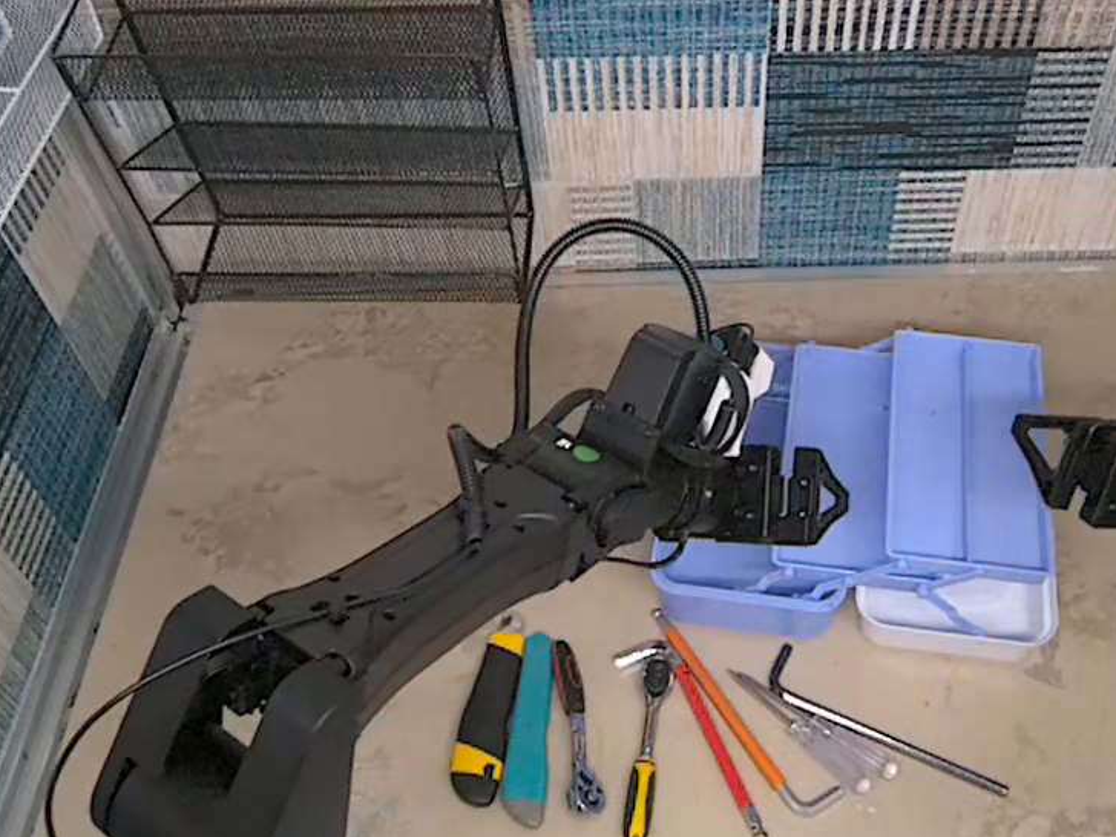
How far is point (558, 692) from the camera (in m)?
0.927
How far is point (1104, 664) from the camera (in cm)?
95.4
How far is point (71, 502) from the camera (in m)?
1.081
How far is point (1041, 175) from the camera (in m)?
1.196
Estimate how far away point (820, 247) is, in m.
1.260
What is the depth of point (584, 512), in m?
0.624
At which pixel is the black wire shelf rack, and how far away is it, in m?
(295, 126), 1.124 m
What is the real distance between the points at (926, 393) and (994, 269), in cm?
35.2
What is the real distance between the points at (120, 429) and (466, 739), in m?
0.537
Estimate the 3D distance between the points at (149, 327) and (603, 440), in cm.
76.8
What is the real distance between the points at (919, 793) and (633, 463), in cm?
38.7
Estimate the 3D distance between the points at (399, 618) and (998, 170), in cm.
86.2
